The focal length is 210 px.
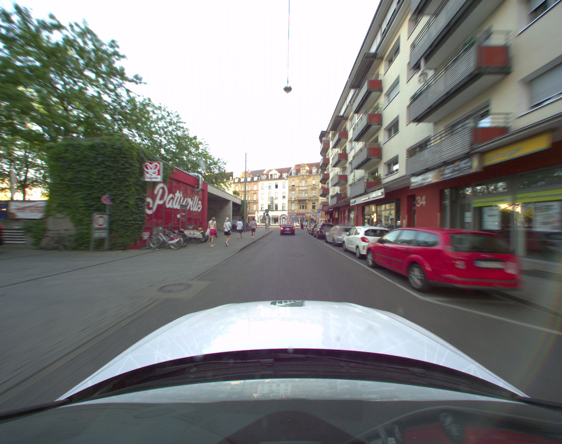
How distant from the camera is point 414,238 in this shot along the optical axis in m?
5.36

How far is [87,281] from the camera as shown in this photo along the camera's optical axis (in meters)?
5.50

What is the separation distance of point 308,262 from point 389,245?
121 inches

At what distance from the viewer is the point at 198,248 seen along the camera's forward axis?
12024mm

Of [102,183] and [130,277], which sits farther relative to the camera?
[102,183]

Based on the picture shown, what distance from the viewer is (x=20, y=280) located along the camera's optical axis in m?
5.38

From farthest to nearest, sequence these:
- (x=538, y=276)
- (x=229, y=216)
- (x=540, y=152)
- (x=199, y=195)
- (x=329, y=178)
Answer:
(x=329, y=178), (x=229, y=216), (x=199, y=195), (x=540, y=152), (x=538, y=276)

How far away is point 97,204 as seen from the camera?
1012cm

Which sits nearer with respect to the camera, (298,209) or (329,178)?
(329,178)

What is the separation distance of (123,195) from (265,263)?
25.5 feet

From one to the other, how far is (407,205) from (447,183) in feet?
11.8

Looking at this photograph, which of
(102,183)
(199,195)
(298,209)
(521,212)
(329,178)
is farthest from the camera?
(298,209)

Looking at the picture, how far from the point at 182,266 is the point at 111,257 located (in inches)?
149

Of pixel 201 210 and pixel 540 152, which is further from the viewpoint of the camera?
pixel 201 210

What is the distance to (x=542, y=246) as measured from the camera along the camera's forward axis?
29.9ft

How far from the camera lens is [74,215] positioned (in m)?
10.1

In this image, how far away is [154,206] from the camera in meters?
12.3

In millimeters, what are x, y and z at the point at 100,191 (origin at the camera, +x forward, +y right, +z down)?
(10032, -8817, -1395)

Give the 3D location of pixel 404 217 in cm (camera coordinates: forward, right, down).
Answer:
(1403, 796, -22)

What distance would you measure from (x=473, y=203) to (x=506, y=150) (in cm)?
302

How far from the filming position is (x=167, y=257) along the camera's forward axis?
912 centimetres

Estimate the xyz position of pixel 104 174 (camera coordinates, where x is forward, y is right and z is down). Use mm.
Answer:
(10041, -8601, -2185)

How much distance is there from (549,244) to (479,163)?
5.68m
